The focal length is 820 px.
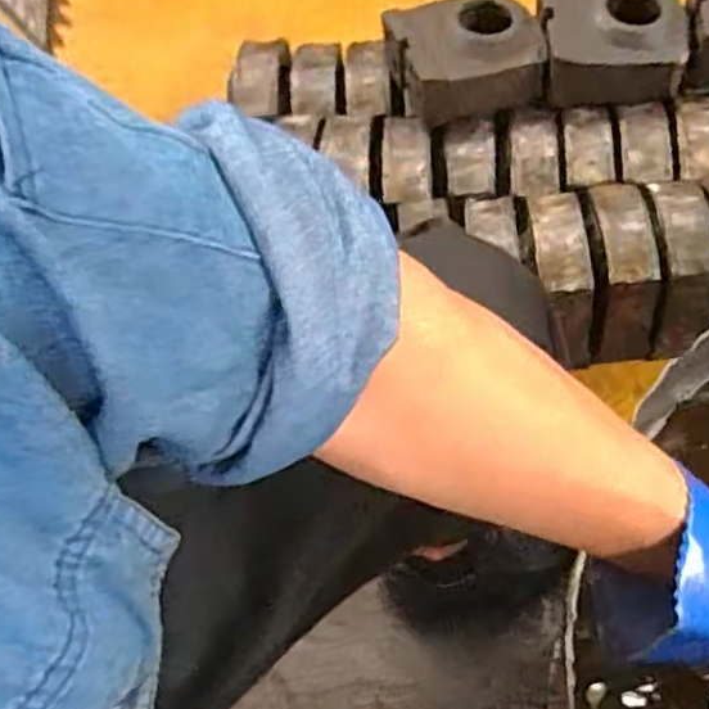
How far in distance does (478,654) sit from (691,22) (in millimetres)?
845

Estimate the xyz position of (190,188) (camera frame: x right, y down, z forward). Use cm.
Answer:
(-4.6, -4.7, 26.9)

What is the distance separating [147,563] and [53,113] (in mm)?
141

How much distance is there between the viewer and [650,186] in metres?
1.029

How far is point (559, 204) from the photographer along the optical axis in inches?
40.07

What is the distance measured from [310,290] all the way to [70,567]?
4.44 inches

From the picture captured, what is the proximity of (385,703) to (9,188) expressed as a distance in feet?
2.495

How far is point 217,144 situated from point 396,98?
3.093ft

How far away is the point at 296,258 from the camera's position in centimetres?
28.3

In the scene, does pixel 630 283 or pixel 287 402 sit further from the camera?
pixel 630 283

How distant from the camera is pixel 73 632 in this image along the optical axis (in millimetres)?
256

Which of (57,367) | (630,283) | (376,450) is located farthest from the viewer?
(630,283)

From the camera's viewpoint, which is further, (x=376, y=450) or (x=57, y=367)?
(x=376, y=450)

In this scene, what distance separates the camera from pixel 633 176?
3.477 feet

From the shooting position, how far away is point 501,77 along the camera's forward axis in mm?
1117

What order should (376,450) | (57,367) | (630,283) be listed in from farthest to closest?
(630,283) > (376,450) > (57,367)

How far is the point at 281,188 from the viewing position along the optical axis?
0.957ft

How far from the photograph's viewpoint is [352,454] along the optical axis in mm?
352

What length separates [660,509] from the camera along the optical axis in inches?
14.01

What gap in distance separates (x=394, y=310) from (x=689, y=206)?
811 millimetres

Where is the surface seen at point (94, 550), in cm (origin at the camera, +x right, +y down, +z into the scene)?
(-7.8, 6.2, 26.9)

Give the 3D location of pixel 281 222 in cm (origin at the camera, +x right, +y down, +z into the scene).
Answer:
(-2.1, -4.1, 28.6)
